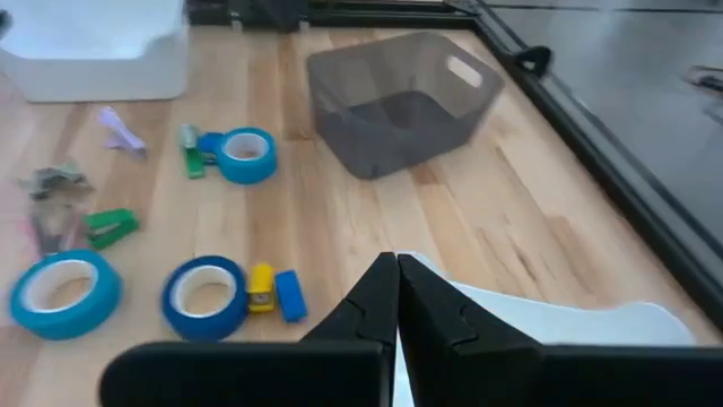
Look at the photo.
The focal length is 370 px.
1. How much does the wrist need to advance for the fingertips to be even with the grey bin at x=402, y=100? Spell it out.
four hundred twenty-six millimetres
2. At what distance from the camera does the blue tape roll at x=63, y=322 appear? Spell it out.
two hundred forty-nine millimetres
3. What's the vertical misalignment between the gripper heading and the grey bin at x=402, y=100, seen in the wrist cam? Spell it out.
up fourteen millimetres
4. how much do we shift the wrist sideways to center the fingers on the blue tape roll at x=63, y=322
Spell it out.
left two hundred fourteen millimetres
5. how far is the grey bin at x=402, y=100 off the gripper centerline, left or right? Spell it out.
right forty-five millimetres
